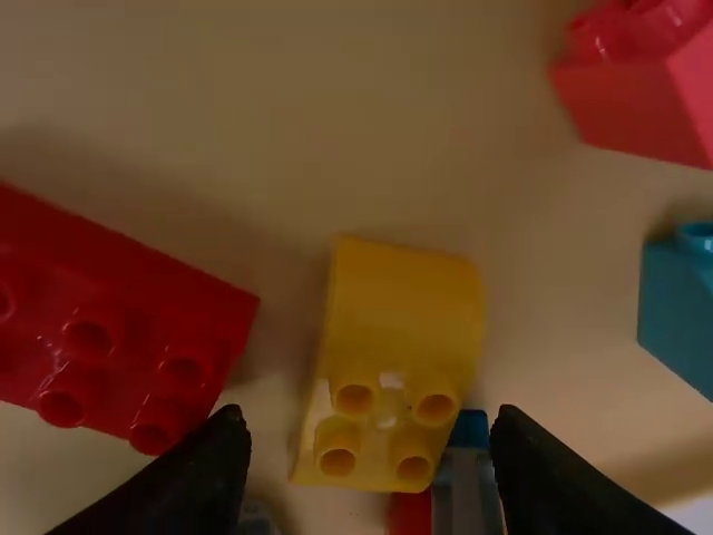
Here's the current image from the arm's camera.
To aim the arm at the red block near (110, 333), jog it 45 mm left and 30 mm up.
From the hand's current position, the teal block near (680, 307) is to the right.
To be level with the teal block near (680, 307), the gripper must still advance 14 mm.
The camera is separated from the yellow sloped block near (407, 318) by 84 mm.
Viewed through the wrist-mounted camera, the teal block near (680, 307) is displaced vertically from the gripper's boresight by 23 mm up.
